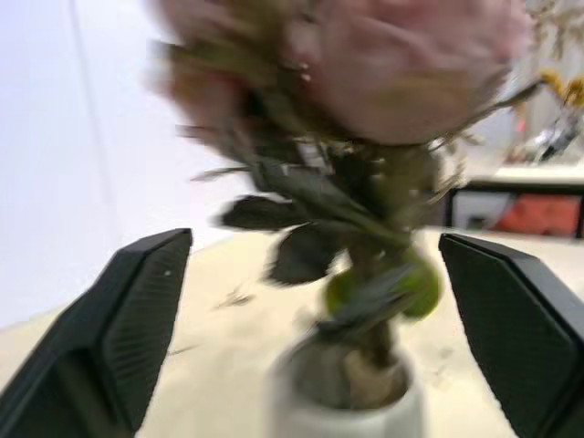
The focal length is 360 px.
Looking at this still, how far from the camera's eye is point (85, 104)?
1.581ft

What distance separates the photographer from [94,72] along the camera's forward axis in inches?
19.11

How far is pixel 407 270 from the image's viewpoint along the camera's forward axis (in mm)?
119

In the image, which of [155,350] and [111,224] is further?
[111,224]

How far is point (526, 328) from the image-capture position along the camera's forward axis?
6.4cm

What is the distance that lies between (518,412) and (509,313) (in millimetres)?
18

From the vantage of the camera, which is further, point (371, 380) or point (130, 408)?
point (371, 380)

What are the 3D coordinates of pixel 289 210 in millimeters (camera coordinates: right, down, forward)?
(-1, -3, 111)

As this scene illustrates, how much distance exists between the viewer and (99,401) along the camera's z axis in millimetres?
60

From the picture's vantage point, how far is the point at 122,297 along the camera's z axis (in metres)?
0.063

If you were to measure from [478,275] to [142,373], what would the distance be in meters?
0.075

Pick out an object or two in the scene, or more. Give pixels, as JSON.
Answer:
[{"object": "stems", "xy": [373, 300]}]

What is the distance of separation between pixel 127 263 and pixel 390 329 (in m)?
0.096

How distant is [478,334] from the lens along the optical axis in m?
0.081

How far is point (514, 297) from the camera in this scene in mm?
68

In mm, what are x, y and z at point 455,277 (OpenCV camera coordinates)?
(43, 15, 94)

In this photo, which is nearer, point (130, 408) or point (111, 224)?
point (130, 408)

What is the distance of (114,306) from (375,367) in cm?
10.7
